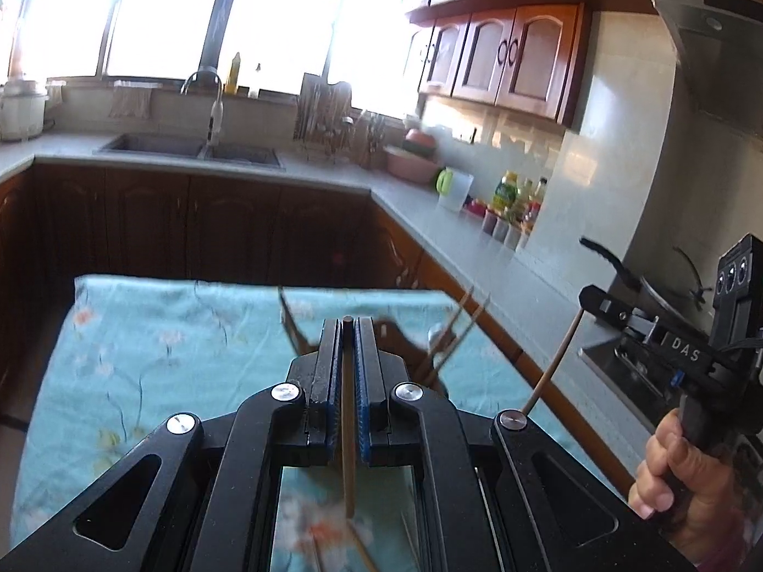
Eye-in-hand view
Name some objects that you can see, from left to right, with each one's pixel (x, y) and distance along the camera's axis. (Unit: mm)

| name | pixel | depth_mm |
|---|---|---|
| stainless steel sink | [147, 144] | 1329 |
| silver faucet | [215, 126] | 1455 |
| yellow bottle | [505, 194] | 1276 |

